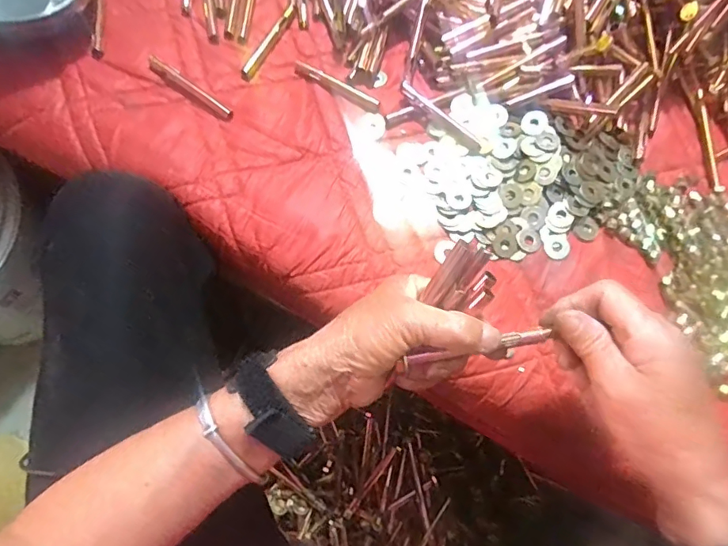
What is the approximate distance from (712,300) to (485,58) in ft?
0.960

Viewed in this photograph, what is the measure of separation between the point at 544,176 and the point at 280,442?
0.313 metres

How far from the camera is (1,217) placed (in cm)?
58.9

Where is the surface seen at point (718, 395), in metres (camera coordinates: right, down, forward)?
(0.288, 0.099, 0.397)

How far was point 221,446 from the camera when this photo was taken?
0.293m

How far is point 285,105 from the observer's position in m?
0.452

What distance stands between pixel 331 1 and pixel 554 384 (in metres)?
0.409

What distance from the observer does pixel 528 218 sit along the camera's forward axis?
43.4 cm

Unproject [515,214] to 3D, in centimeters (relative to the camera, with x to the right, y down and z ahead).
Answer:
(13.4, -5.2, 43.5)

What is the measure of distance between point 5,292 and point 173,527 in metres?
0.532

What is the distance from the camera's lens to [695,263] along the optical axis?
1.394 ft

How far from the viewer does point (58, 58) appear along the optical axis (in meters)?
0.438

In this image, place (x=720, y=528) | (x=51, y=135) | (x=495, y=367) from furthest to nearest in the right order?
(x=51, y=135) → (x=495, y=367) → (x=720, y=528)

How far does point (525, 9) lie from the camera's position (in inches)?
18.18

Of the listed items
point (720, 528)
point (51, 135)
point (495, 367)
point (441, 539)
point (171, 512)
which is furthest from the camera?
point (441, 539)

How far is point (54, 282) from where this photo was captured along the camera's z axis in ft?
1.150

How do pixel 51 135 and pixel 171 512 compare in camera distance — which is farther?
pixel 51 135

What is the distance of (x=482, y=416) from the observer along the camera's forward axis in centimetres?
41.6

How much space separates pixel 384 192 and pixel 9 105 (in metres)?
0.352

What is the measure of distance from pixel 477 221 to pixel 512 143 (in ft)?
0.266

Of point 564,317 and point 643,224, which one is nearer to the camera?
point 564,317

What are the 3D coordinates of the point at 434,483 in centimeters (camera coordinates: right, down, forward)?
(8.8, 26.5, 61.8)

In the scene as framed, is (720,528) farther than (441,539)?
No
